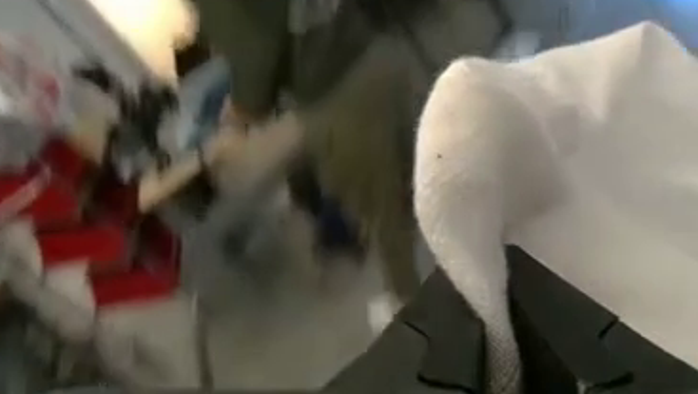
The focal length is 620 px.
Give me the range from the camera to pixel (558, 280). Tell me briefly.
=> 8.5 cm from the camera.
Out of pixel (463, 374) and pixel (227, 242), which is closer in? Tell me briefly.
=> Pretty sure it's pixel (463, 374).
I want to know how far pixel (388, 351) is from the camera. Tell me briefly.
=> The camera is 6.7 cm from pixel (388, 351).
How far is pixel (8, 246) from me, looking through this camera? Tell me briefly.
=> Depth: 343.4 cm.
